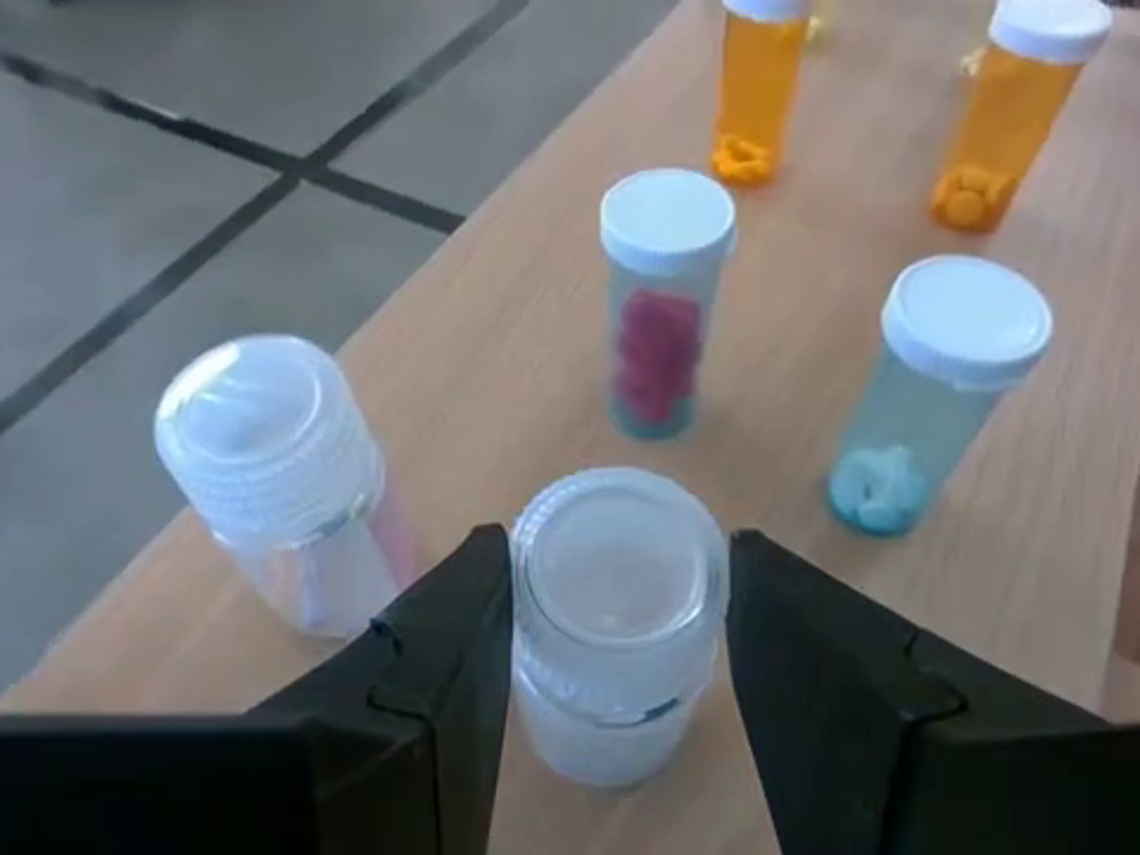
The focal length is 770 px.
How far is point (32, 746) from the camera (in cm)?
3.4
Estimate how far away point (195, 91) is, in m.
2.142
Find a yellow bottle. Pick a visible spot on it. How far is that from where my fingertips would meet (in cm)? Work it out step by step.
Where the fingertips would meet: pixel (632, 569), depth: about 11.0 cm
Yellow bottle: pixel (1048, 34), depth: about 18.3 cm
Forward = object depth - fingertip depth = 18.3 - 11.0 = 7.3 cm
Right of the fingertips: about 10.7 cm
Down from the fingertips: about -11.5 cm
Total distance = sqrt(forward^2 + right^2 + down^2) = sqrt(7.3^2 + 10.7^2 + (-11.5)^2) = 17.3 cm
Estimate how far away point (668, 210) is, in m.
0.150
